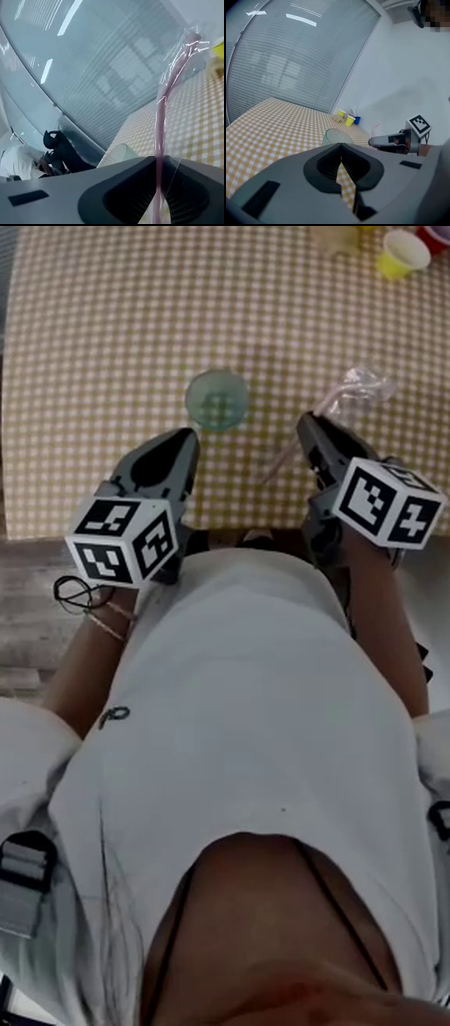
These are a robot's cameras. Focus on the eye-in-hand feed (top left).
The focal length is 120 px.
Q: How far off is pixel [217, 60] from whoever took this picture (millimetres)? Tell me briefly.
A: The z-distance from the camera to pixel [217, 60] is 235 mm.
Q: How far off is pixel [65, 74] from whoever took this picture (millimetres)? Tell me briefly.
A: The z-distance from the camera to pixel [65, 74] is 843 mm.
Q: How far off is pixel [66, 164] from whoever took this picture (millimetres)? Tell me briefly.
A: The z-distance from the camera to pixel [66, 164] is 1433 mm.
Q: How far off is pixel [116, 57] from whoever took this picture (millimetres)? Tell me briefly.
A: The z-distance from the camera to pixel [116, 57] is 583 mm.
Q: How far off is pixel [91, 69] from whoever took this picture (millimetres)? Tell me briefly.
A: The z-distance from the camera to pixel [91, 69] is 706 mm.
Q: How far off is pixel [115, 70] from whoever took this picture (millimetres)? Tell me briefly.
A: The z-distance from the camera to pixel [115, 70] is 635 mm.
